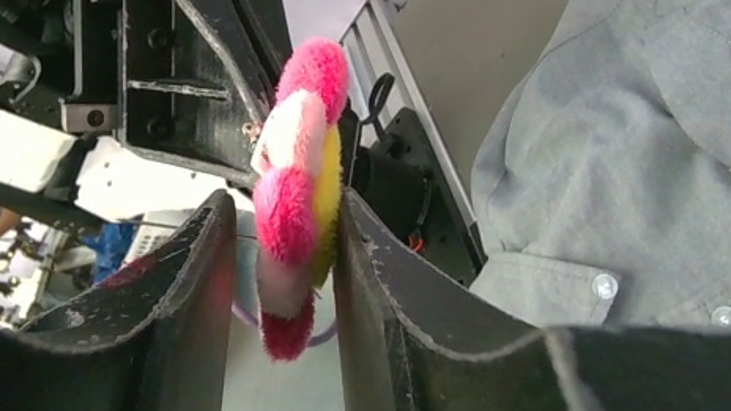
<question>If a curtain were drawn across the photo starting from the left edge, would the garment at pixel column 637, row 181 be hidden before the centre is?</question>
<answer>No</answer>
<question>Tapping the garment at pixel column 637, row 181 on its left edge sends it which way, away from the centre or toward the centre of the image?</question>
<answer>Away from the centre</answer>
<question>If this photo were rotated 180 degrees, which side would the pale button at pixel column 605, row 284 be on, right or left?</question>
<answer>Left</answer>
